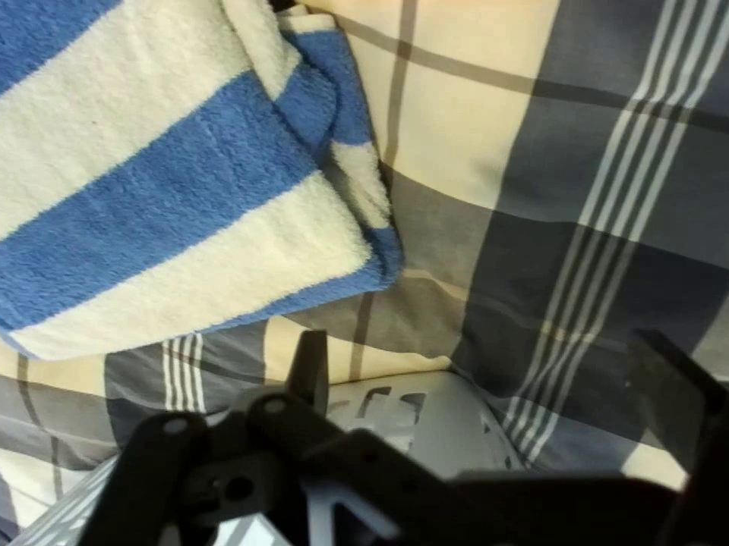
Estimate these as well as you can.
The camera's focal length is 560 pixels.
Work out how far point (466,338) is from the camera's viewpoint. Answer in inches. approx. 16.7 inches
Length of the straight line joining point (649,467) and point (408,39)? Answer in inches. approx. 14.3 inches
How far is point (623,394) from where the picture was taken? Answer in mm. approx. 402 millimetres
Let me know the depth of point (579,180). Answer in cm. approx. 34.2 centimetres
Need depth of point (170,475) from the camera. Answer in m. approx. 0.092 metres
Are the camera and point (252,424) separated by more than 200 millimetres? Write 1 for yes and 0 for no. 0
